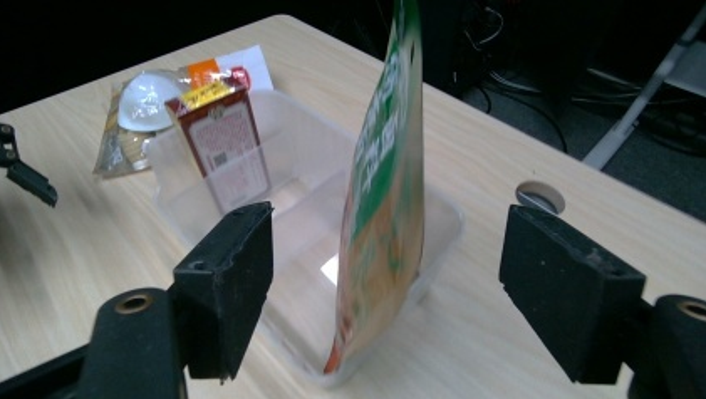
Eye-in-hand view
Q: How far is the point at (519, 185) beyond the point at (225, 143) as seen from the camera?
(A) 3.3 inches
(B) 6.2 inches
A: (A) 3.3 inches
Q: Based on this photo, what's the distance between the point at (51, 347) and the point at (519, 185)?
(A) 9.7 inches
(B) 5.4 inches
(C) 31.6 inches
(D) 17.5 inches
A: (D) 17.5 inches
Q: How far does the camera sit from the point at (503, 381)?
(A) 10.3 inches
(B) 15.9 inches
A: (A) 10.3 inches
Q: I'm wondering how far the point at (653, 220) is from the point at (503, 381).
(A) 20.5 inches
(B) 9.4 inches
A: (B) 9.4 inches
Q: depth of the point at (574, 238)
(A) 1.6 inches
(B) 5.9 inches
(C) 0.8 inches
(D) 3.1 inches
A: (D) 3.1 inches
Q: In this picture, how far from the camera is the point at (653, 220)?
(A) 6.7 inches
(B) 1.5 inches
(C) 3.2 inches
(D) 14.1 inches
A: (D) 14.1 inches
Q: Can you tell how far the point at (654, 180) is from the camera?
(A) 129.2 inches
(B) 33.3 inches
(C) 82.2 inches
(D) 52.3 inches
A: (D) 52.3 inches
